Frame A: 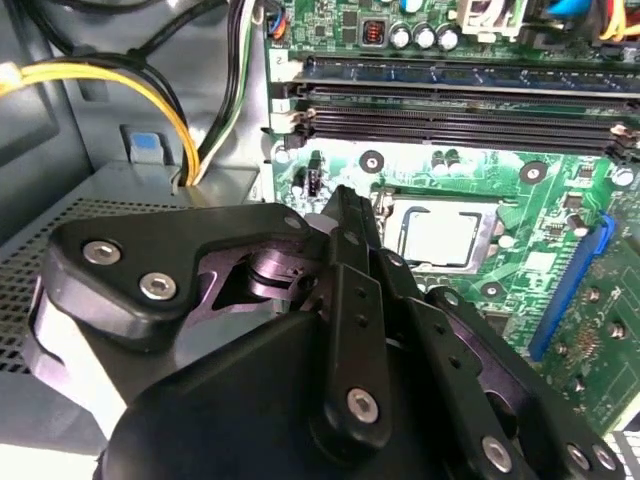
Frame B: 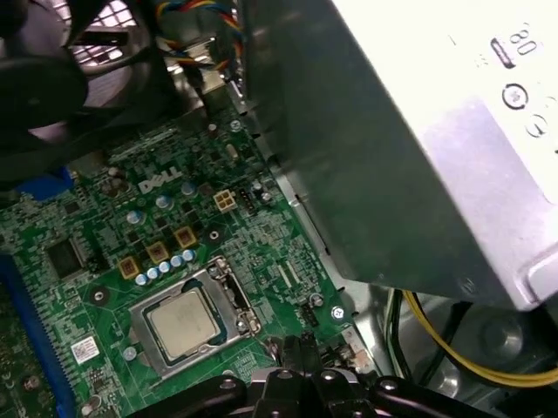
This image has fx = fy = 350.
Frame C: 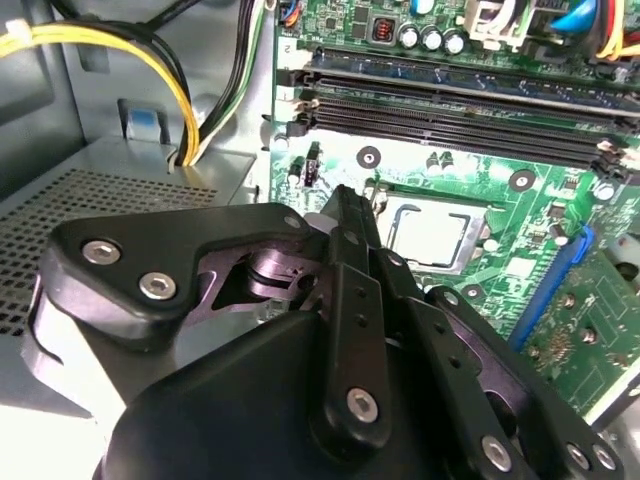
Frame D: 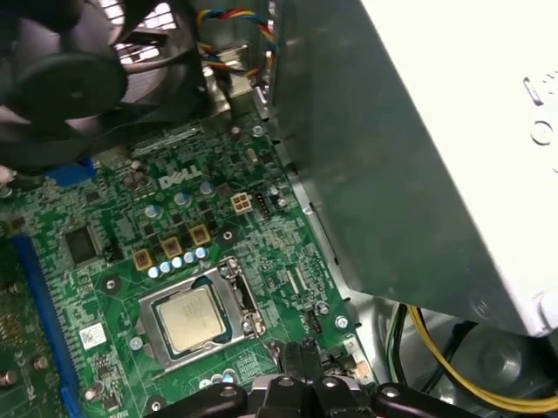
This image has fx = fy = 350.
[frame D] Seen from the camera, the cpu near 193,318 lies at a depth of 0.200 meters.
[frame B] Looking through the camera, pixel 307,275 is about 0.209 meters away.
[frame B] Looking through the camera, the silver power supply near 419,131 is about 0.076 meters away.
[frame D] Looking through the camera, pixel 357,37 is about 0.094 meters away.
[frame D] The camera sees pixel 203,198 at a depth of 0.216 meters.
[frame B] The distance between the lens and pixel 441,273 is 0.095 meters.
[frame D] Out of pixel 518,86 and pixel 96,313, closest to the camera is pixel 518,86.
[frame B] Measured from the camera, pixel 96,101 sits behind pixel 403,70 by 0.073 meters.
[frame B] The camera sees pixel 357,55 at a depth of 0.081 meters.
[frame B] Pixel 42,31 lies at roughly 0.111 meters from the camera.
